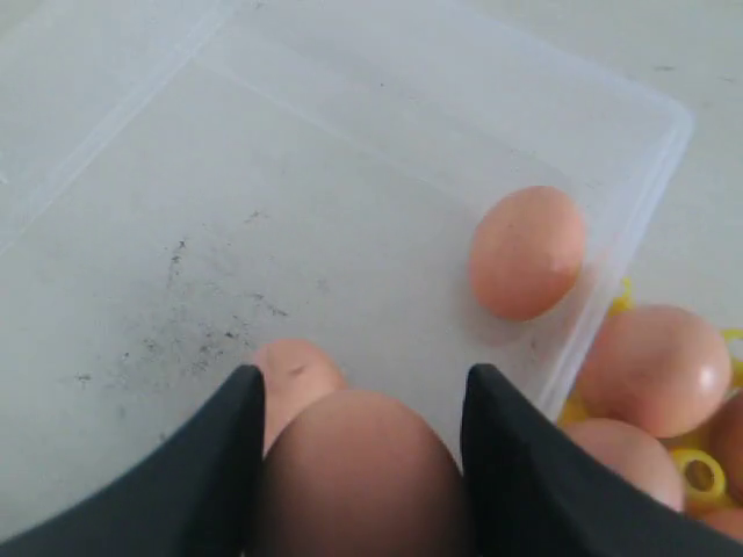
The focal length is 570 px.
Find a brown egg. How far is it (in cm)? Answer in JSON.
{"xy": [527, 250], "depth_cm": 21.1}
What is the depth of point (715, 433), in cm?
18.3
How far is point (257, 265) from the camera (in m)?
0.25
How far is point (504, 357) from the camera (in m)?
0.24
